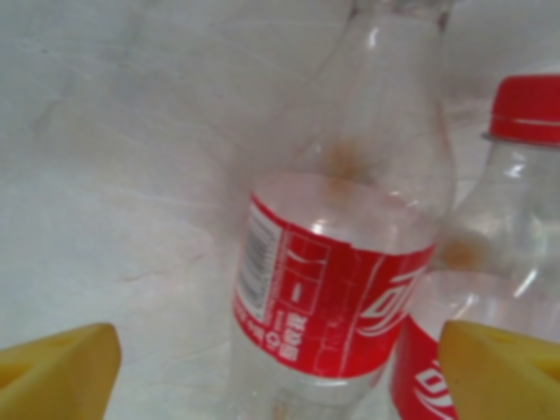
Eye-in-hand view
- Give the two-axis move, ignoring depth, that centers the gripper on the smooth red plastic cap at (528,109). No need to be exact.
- Move the gripper 7 centimeters to the right and 6 centimeters up.
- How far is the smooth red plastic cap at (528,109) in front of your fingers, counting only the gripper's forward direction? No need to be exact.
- 3 centimeters along the approach axis.
